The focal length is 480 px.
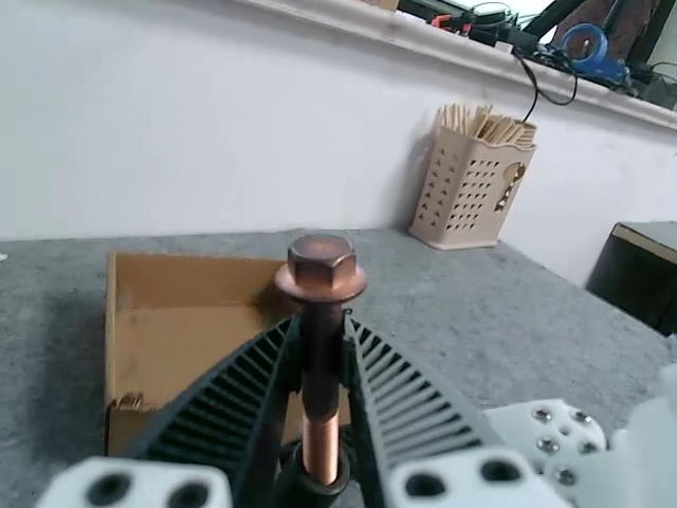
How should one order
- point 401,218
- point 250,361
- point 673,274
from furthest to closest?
1. point 673,274
2. point 401,218
3. point 250,361

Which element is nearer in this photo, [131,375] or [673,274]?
[131,375]

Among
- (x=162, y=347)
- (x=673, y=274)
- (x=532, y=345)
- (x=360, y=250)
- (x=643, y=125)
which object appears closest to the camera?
(x=162, y=347)

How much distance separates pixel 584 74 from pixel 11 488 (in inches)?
35.38

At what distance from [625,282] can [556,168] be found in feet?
1.617

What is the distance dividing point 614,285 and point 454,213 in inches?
28.83

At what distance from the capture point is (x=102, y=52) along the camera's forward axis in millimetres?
400

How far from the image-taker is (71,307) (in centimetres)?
36.4

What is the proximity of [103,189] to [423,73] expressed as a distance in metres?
0.401

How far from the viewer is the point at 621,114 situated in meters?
0.853

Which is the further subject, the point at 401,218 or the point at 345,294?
the point at 401,218

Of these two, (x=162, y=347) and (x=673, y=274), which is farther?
(x=673, y=274)

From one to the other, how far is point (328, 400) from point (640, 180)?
1.120 metres

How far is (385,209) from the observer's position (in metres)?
0.684

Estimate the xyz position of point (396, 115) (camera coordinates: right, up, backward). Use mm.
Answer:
(74, 177, -613)

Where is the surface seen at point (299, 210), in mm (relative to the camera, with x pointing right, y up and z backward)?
(-49, 55, -597)

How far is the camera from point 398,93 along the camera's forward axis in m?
0.598

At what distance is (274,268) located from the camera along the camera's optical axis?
1.351 feet

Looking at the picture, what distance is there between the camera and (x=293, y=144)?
1.797 feet

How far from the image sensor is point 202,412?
0.298 feet

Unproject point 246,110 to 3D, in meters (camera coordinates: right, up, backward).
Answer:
(-0.095, 0.149, -0.497)

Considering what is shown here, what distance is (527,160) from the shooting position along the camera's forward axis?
0.678 metres

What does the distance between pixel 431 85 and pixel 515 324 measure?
32.1cm
